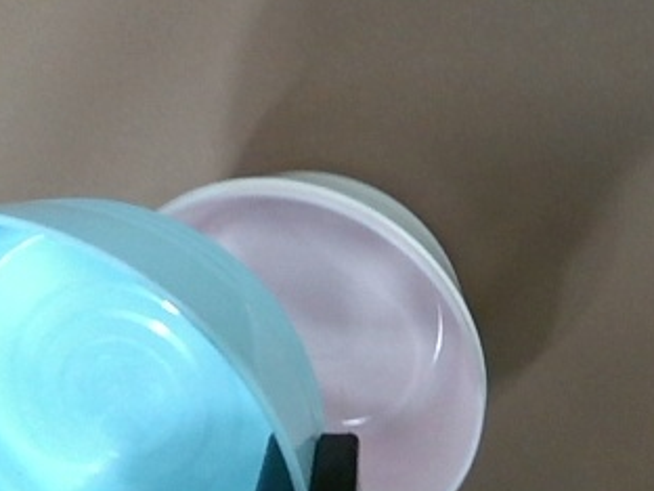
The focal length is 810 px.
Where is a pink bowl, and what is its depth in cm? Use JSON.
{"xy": [363, 328], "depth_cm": 25.9}
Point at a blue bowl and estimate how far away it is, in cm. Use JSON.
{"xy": [9, 412], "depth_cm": 19.9}
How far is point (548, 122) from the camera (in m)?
0.24
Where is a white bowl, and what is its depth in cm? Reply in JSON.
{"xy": [416, 227], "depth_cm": 25.4}
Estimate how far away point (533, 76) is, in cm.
24.2
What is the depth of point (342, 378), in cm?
26.6
